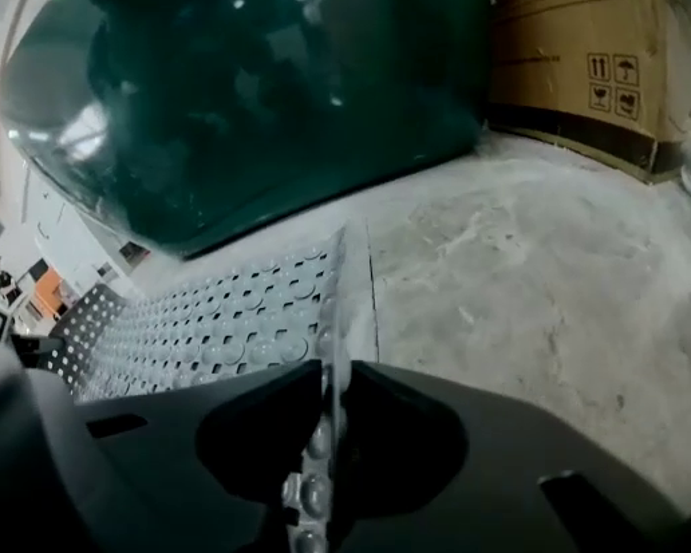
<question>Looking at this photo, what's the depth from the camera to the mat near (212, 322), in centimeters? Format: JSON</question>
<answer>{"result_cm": 17.4}</answer>
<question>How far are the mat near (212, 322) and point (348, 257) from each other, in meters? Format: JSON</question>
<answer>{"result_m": 0.148}</answer>
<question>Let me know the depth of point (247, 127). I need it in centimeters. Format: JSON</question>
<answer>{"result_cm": 19.5}</answer>
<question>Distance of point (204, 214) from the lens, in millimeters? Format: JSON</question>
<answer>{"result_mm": 275}</answer>
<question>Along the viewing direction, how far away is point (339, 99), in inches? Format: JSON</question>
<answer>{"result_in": 7.7}</answer>
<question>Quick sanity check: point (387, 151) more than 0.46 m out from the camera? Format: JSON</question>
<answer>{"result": false}</answer>
